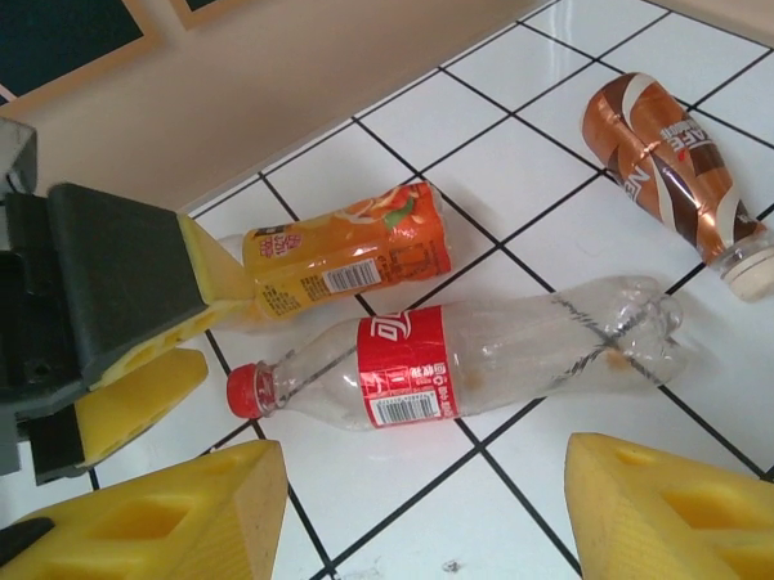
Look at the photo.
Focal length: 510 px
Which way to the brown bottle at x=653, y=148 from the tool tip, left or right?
right
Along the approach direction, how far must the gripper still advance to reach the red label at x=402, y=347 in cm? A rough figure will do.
15
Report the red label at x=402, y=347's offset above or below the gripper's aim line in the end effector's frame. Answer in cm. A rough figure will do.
down 7
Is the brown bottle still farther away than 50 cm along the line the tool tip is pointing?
No.
